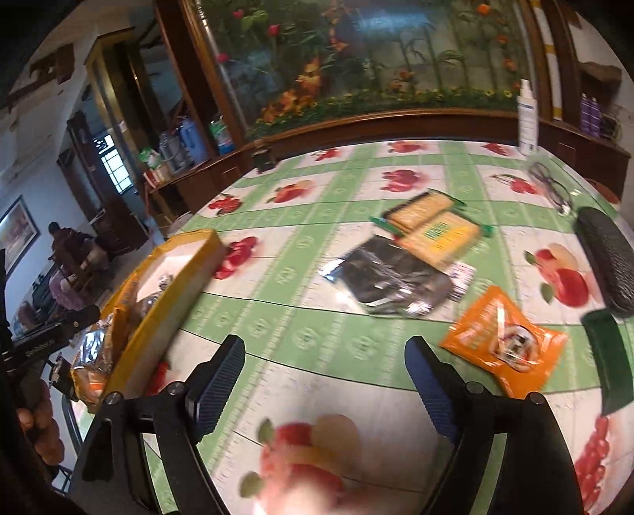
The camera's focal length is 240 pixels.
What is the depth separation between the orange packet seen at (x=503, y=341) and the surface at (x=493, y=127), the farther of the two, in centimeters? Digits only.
67.7

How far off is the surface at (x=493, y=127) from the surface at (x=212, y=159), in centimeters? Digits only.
167.9

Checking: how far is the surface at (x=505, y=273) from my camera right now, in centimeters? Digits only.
18.1

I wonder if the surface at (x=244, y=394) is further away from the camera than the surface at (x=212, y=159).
No.

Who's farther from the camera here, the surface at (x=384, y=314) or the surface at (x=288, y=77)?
surface at (x=288, y=77)

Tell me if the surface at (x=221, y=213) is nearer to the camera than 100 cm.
Yes.

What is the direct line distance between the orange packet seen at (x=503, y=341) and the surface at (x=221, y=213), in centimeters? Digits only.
51.3

